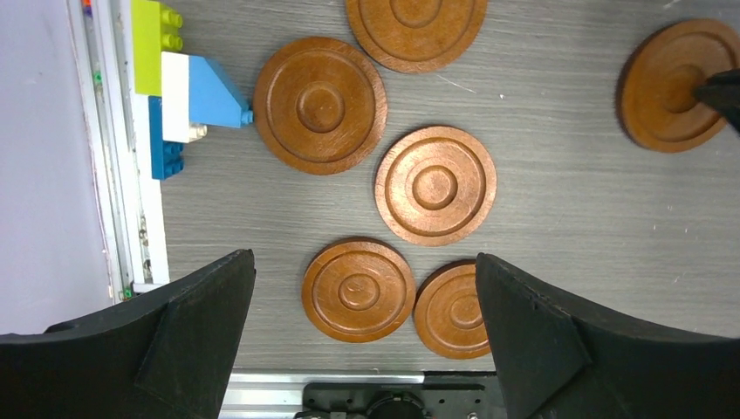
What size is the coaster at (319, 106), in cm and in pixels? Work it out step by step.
True size ≈ 10.8 cm
Edges: (320, 37), (320, 174)
Size in the image = 174 − 37 = 137 px
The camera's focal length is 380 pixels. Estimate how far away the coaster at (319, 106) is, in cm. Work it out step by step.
Depth = focal length × true size ÷ size in the image = 380 × 10.8 ÷ 137 = 30.0 cm
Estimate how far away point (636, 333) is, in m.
0.07
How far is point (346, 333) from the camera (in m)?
0.38
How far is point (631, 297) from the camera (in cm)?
39.5
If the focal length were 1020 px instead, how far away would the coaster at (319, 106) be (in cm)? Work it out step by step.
Depth = focal length × true size ÷ size in the image = 1020 × 10.8 ÷ 137 = 80.4 cm
